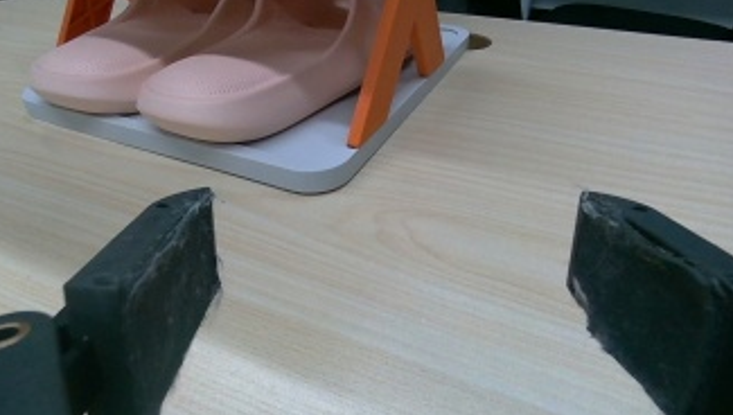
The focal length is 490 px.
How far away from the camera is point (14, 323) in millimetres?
61

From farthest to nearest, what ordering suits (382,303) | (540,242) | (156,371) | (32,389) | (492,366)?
(540,242)
(382,303)
(492,366)
(156,371)
(32,389)

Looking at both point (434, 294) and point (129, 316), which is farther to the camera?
point (434, 294)

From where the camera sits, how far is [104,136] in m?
0.282

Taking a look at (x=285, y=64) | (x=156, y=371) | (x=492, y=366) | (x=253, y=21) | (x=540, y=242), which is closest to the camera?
(x=156, y=371)

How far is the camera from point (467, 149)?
27.3 centimetres

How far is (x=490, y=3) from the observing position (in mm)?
2178

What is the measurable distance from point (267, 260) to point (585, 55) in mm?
324

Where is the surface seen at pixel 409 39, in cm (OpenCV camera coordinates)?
(2.6, -10.1, 29.1)

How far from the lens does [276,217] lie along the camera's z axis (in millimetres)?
224

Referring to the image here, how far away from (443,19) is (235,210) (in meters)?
0.340

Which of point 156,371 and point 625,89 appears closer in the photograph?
point 156,371

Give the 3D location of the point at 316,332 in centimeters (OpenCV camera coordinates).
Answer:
(-1.7, 4.4, 17.3)

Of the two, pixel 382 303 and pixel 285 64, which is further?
pixel 285 64

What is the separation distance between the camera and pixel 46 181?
0.811 feet

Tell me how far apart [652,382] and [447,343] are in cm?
9.4

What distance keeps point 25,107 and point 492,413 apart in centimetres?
32.8

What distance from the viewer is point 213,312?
7.06 inches

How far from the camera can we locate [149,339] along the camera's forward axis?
0.230 feet

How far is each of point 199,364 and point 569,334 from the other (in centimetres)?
12.5

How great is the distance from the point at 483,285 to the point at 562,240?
47 millimetres

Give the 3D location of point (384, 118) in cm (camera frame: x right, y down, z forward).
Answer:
(1.0, -4.9, 26.6)

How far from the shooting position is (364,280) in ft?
0.632
